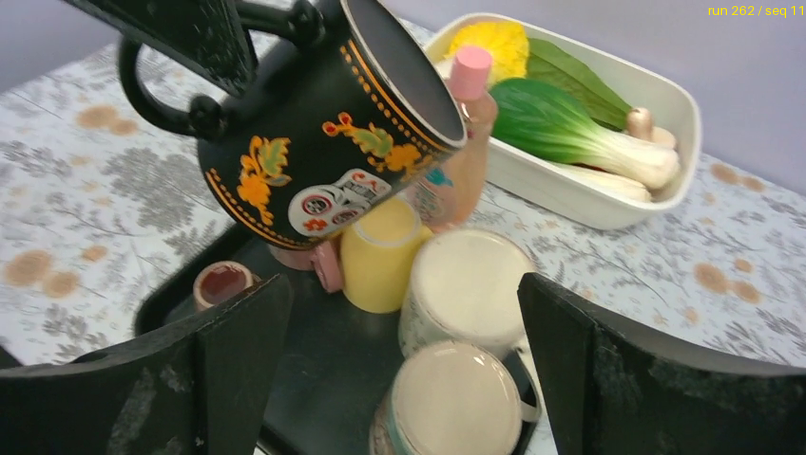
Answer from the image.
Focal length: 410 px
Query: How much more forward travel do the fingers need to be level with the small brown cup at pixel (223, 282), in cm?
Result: Close to 8.9 centimeters.
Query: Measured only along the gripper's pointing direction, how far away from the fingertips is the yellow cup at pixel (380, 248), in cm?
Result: 12.0 centimeters or so.
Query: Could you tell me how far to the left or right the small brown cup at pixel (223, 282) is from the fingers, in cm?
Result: About 13.9 centimeters left, I think.
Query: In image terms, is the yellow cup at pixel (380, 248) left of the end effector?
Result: Yes
